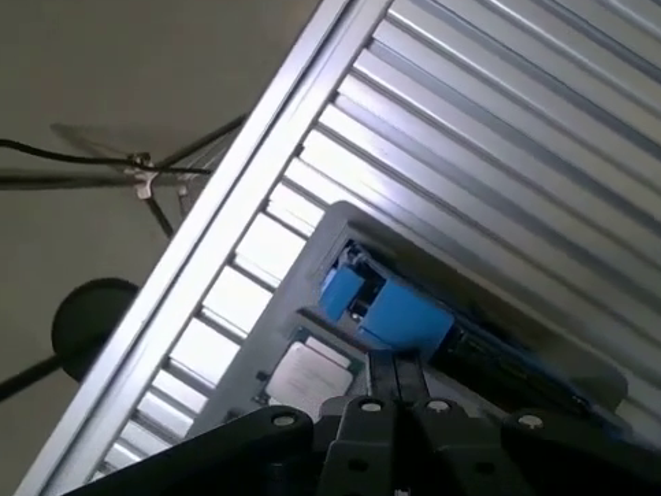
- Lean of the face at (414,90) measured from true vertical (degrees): 90
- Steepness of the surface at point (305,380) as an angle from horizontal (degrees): 1
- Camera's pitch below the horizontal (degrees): 83
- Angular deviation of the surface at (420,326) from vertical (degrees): 86
